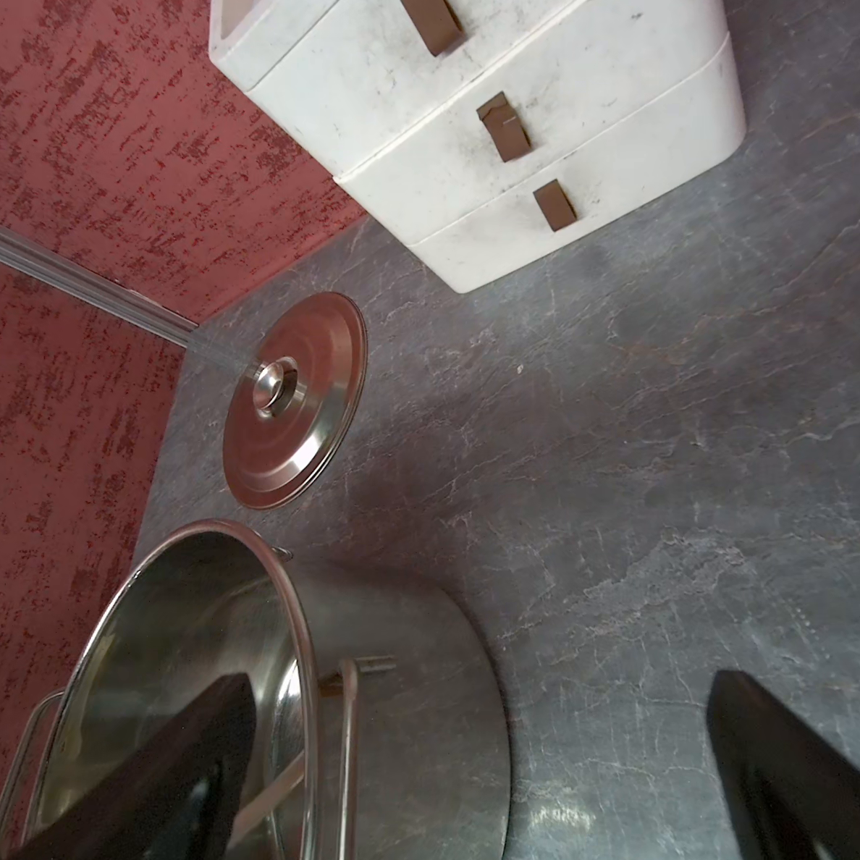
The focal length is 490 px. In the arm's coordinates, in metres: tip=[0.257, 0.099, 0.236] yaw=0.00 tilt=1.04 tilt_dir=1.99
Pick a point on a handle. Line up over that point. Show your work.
Handle: at (436, 31)
Going straight down, the gripper lands at: (719, 684)
Error right in the picture ~ -0.048 m
Error up in the picture ~ 0.306 m
Picture right, in the arm's axes = (cos(yaw), sin(yaw)) = (cos(0.00), sin(0.00)) = (1.000, 0.000)
Picture up, in the arm's axes = (-sin(yaw), cos(yaw)) = (0.000, 1.000)
Move = error right * picture right + error up * picture up = -0.048 * (1.000, 0.000) + 0.306 * (0.000, 1.000) = (-0.048, 0.306) m
Target = tip + move = (0.257, 0.099) + (-0.048, 0.306) = (0.209, 0.405) m
Length of the move = sqrt((-0.048)**2 + 0.306**2) = 0.310 m
Lined up before moving (within 0.02 m)? 0.310 >= 0.02, so no
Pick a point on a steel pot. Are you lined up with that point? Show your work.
Steel pot: at (209, 613)
Going straight down, the gripper lands at: (719, 684)
Error right in the picture ~ -0.322 m
Error up in the picture ~ 0.040 m
Picture right, in the arm's axes = (cos(yaw), sin(yaw)) = (cos(0.00), sin(0.00)) = (1.000, 0.000)
Picture up, in the arm's axes = (-sin(yaw), cos(yaw)) = (0.000, 1.000)
Move = error right * picture right + error up * picture up = -0.322 * (1.000, 0.000) + 0.040 * (0.000, 1.000) = (-0.322, 0.040) m
Target = tip + move = (0.257, 0.099) + (-0.322, 0.040) = (-0.065, 0.139) m
Length of the move = sqrt((-0.322)**2 + 0.040**2) = 0.324 m
Lined up (within 0.02 m)? 0.324 >= 0.02, so no
